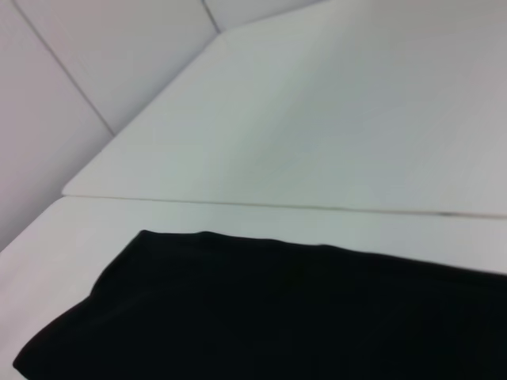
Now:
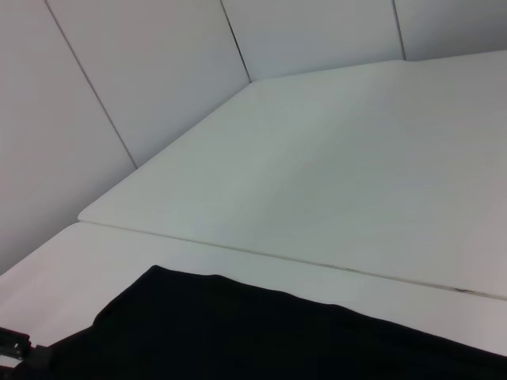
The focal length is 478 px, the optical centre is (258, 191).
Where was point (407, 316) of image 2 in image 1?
[395, 246]
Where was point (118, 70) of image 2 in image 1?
[79, 36]
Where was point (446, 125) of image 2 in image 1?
[420, 51]
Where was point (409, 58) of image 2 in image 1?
out of view
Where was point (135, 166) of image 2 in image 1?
[112, 134]
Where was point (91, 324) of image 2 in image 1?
[89, 295]
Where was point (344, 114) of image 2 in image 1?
[318, 53]
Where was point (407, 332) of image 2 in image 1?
[396, 261]
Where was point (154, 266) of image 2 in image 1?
[142, 231]
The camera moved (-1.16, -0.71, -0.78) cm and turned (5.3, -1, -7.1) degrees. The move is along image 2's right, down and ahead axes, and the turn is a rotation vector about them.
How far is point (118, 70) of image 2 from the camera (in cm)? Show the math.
Match in image 1: (79, 36)
Lens distortion: small
Without the rotation = (79, 36) rotated by (-5.3, 1, 7.1) degrees = (110, 65)
Shift in x = 110 - 118 = -8 px, too small to triangulate
Estimated depth ≈ 95.6 cm
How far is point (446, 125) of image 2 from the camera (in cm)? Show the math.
Match in image 1: (420, 51)
Lens distortion: small
Without the rotation = (420, 51) rotated by (-5.3, 1, 7.1) degrees = (439, 118)
Shift in x = 439 - 446 = -7 px, too small to triangulate
Estimated depth ≈ 68.5 cm
